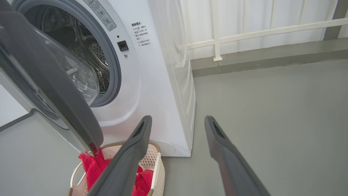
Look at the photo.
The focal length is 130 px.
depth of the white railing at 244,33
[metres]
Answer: 1.06 m.
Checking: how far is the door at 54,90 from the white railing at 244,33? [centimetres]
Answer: 129 cm.
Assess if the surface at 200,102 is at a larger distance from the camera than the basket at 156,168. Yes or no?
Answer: Yes.
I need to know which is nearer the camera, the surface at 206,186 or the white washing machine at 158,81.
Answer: The white washing machine at 158,81.
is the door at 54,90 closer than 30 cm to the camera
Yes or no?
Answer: Yes.
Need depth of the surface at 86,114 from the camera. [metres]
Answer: 0.21 m.
